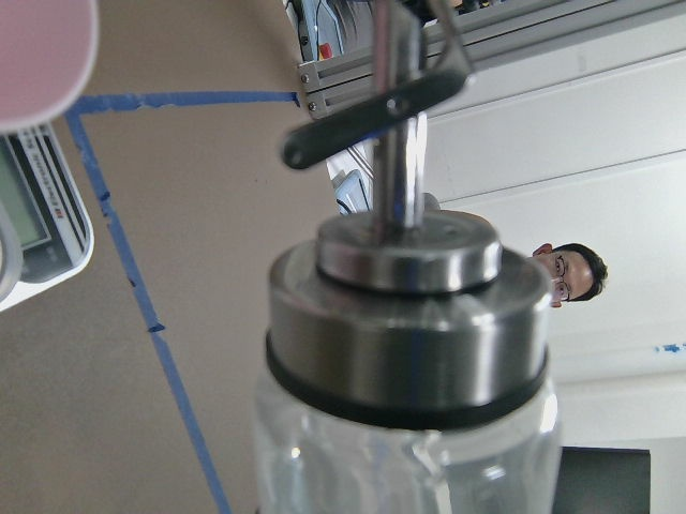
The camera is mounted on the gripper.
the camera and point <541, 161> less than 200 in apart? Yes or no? Yes
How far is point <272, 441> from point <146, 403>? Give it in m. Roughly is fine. 0.07 m
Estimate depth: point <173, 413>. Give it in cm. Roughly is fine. 28 cm
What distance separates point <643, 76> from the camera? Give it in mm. 2163 mm
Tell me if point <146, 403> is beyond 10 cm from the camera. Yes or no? Yes
